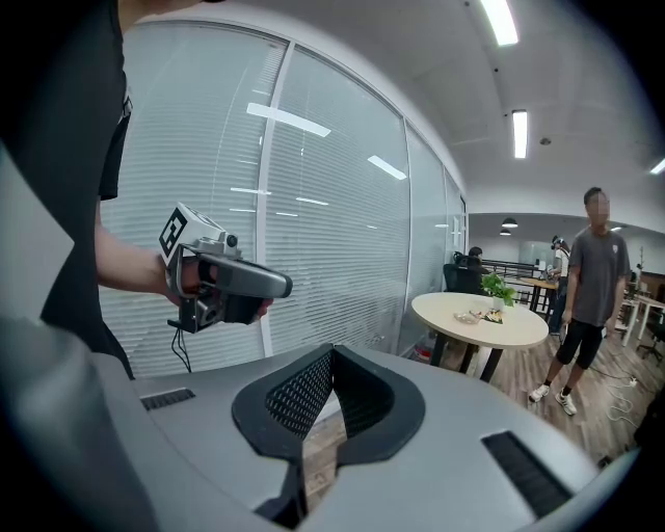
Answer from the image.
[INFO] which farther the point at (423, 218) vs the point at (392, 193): the point at (423, 218)
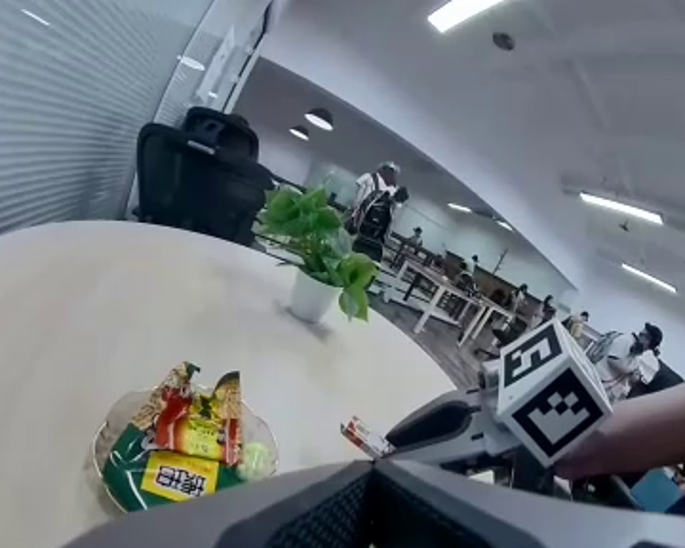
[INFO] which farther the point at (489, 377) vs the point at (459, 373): the point at (459, 373)
